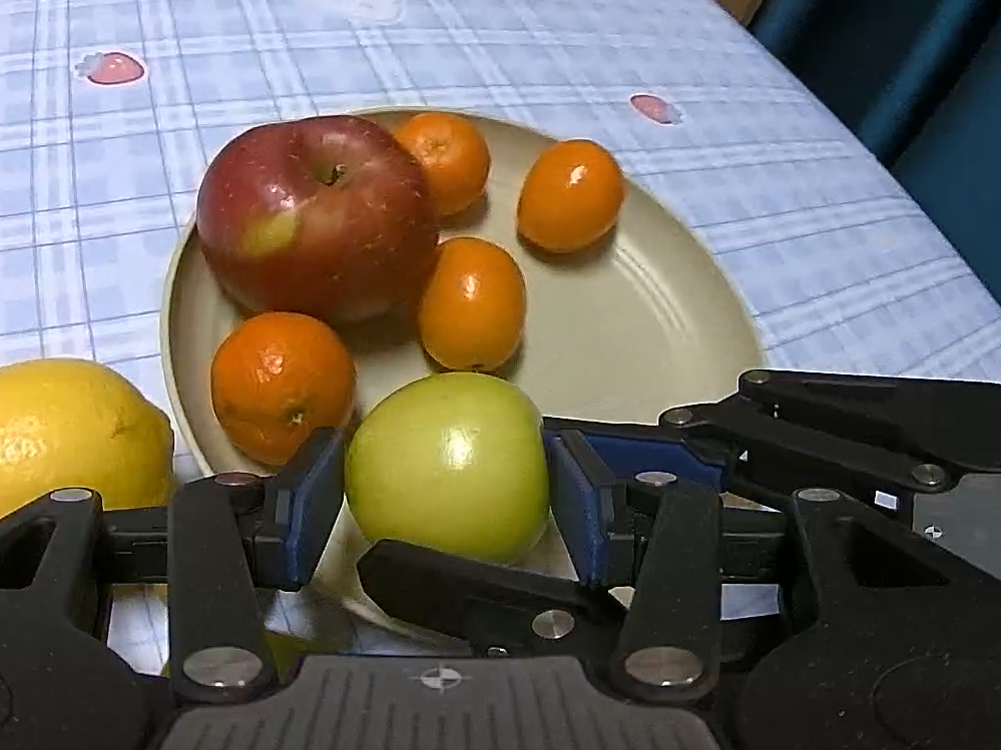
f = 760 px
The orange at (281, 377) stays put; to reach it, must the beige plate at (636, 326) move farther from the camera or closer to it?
closer
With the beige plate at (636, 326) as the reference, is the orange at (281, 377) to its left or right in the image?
left
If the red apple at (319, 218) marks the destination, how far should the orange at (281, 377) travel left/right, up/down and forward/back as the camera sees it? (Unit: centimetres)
right by 0.8, up by 3.9, forward by 0.9
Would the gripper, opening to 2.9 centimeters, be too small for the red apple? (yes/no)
Yes
